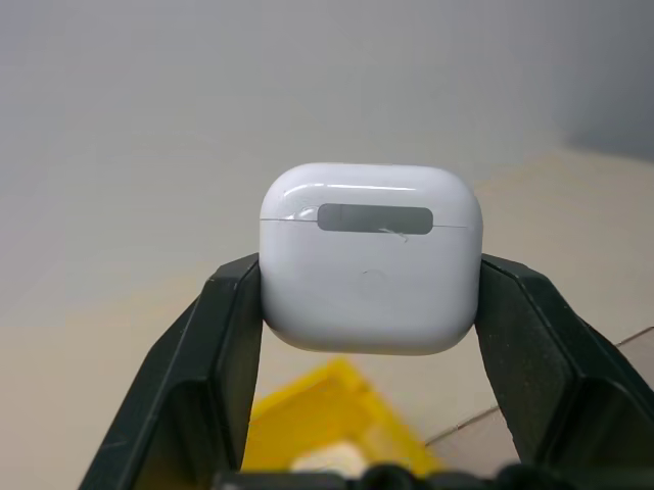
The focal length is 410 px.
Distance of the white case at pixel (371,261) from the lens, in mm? 88 millimetres
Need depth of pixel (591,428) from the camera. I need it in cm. 6.2 centimetres
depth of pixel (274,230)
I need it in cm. 8.9 centimetres
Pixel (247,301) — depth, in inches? 3.2 inches
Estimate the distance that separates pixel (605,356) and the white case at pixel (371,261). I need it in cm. 4.5 centimetres
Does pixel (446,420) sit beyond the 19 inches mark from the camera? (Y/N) N
